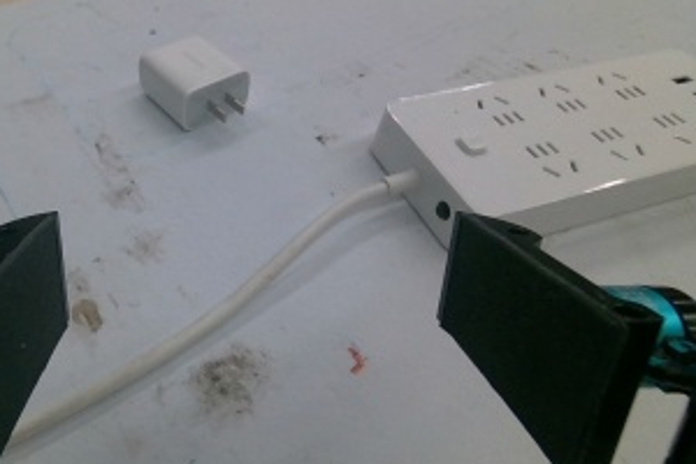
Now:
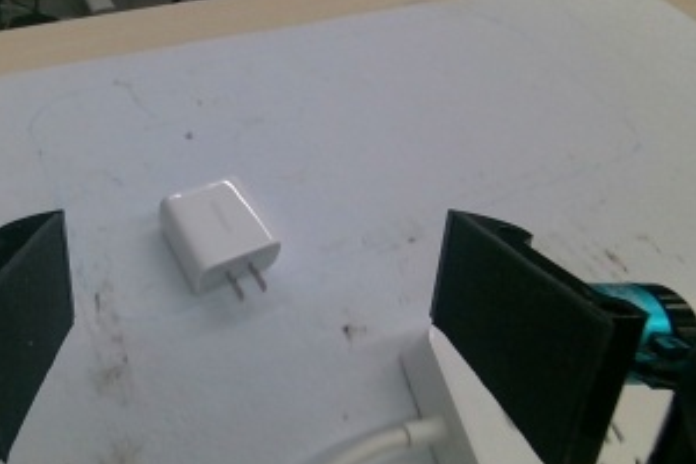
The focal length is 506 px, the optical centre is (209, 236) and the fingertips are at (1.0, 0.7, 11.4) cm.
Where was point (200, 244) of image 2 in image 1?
[179, 80]
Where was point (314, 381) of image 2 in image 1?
[300, 174]
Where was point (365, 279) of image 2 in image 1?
[328, 105]
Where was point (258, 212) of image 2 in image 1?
[225, 55]
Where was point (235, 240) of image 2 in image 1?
[208, 72]
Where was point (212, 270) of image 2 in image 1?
[193, 97]
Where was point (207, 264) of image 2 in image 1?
[188, 91]
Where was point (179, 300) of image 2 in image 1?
[170, 138]
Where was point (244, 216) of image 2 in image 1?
[214, 56]
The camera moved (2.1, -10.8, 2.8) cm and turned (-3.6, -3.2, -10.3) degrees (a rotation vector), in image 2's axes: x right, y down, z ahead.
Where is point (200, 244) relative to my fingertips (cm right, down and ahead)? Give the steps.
Same point in image 1: (179, 80)
Lens distortion: small
With the camera's turn undone = (179, 80) rotated by (3.6, 3.2, 10.3) degrees = (239, 44)
Parallax in y = 44 - 244 = -200 px
Pixels from centre = 44 - 236 = -192 px
Depth = (focal length * move down - pixels from centre * move ahead) / parallax = (506 * (-10.8) - (-192) * 2.8) / (-200) = (-5464.8 - (-537.6)) / (-200) = -4927.2 / (-200) = 24.6 cm
Right of the camera = (x - centre x) * depth / focal length = (200 - 209) * 24.6 / 506 = -0.4 cm
Down from the camera = (y - centre y) * depth / focal length = (244 - 236) * 24.6 / 506 = 0.4 cm
Offset = (right, down, depth) - fingertips = (-0.4, 0.4, 24.6) - (1.0, 0.7, 11.4) = (-1.4, -0.3, 13.2) cm
Between the fingers? no
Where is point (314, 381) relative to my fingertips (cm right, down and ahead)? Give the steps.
Same point in image 1: (300, 174)
Lens distortion: small
With the camera's turn undone = (300, 174) rotated by (3.6, 3.2, 10.3) degrees = (343, 161)
Parallax in y = 161 - 381 = -220 px
Pixels from centre = 161 - 236 = -75 px
Depth = (focal length * move down - pixels from centre * move ahead) / parallax = (506 * (-10.8) - (-75) * 2.8) / (-220) = (-5464.8 - (-210)) / (-220) = -5254.8 / (-220) = 23.9 cm
Right of the camera = (x - centre x) * depth / focal length = (314 - 209) * 23.9 / 506 = 5.0 cm
Down from the camera = (y - centre y) * depth / focal length = (381 - 236) * 23.9 / 506 = 6.8 cm
Offset = (right, down, depth) - fingertips = (5.0, 6.8, 23.9) - (1.0, 0.7, 11.4) = (4.0, 6.1, 12.5) cm
Between the fingers? no
